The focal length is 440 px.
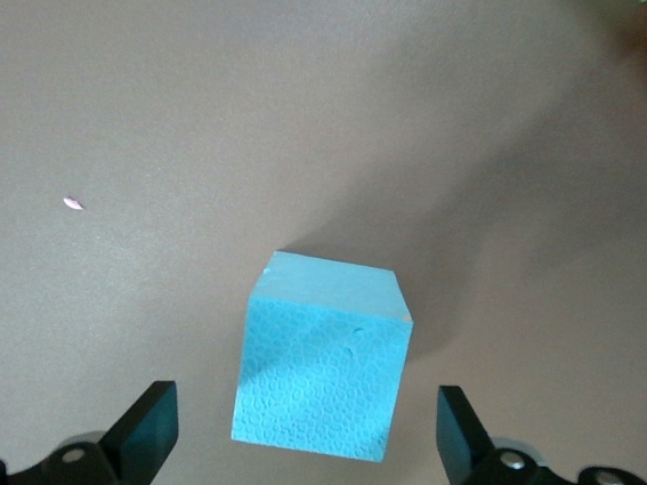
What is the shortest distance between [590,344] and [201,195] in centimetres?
20.5

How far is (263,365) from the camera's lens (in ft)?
0.522

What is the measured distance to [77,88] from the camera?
0.198 meters

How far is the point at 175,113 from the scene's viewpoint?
0.199 m

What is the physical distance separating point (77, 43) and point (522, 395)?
270 mm

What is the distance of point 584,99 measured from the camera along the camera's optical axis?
0.192 metres

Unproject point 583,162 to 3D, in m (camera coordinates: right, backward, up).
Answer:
(0.119, -0.198, 0.037)

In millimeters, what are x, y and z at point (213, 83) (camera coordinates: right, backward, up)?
(-48, -196, 70)

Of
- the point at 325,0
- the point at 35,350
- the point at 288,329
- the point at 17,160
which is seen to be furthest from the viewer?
the point at 35,350

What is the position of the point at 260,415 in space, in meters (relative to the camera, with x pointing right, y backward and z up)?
(-0.023, -0.163, -0.064)

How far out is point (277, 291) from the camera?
0.530 ft

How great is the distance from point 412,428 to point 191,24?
0.222m

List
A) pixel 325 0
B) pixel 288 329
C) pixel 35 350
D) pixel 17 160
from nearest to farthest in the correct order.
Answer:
pixel 288 329 → pixel 325 0 → pixel 17 160 → pixel 35 350

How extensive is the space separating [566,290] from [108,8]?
9.67 inches

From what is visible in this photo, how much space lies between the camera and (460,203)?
0.669ft

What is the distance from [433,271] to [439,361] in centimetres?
4.8

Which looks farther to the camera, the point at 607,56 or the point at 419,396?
the point at 419,396

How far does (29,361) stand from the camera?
23.0 centimetres

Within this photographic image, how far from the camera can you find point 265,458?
239mm

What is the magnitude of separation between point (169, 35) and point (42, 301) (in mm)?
143

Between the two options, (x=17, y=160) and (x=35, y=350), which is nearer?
(x=17, y=160)

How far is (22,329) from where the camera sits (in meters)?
0.226

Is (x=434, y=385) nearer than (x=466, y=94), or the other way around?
(x=466, y=94)
